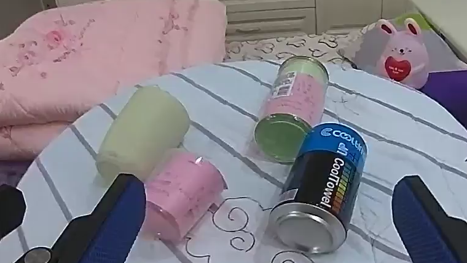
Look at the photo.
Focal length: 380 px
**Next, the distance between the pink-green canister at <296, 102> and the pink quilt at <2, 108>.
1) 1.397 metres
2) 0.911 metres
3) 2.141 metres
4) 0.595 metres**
2

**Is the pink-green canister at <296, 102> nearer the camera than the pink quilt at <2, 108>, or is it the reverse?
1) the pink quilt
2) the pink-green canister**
2

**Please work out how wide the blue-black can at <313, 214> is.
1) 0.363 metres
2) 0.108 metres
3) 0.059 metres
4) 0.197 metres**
3

